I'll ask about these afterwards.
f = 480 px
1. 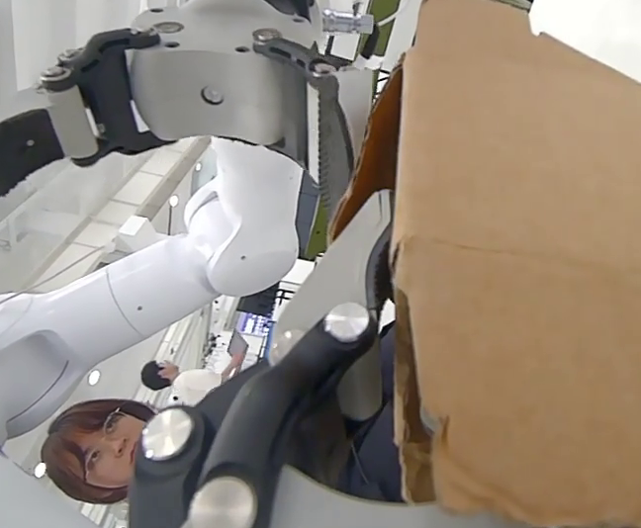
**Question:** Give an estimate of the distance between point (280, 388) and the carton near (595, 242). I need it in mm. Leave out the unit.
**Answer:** 57

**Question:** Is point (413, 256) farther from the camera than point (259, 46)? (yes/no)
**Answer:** no

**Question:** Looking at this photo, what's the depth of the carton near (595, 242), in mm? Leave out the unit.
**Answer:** 74

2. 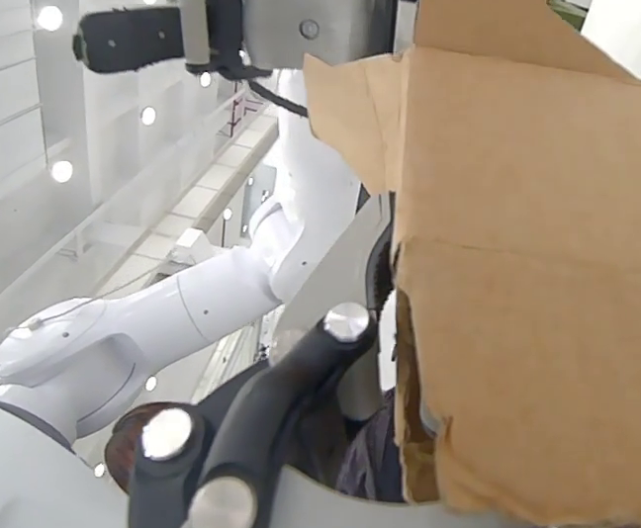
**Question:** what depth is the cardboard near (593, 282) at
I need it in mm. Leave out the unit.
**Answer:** 69

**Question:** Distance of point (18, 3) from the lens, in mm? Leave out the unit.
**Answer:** 4348

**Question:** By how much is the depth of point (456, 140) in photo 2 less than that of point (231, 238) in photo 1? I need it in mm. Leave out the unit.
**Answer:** 364

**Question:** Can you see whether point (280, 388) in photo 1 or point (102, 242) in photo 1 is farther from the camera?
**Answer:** point (102, 242) in photo 1

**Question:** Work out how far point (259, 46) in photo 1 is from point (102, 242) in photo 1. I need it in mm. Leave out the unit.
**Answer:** 6389

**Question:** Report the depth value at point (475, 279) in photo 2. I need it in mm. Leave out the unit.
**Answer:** 70

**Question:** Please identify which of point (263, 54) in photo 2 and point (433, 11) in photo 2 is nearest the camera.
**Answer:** point (433, 11) in photo 2

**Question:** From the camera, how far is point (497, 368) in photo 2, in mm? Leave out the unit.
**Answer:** 62

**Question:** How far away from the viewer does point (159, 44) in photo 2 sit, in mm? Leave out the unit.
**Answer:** 174

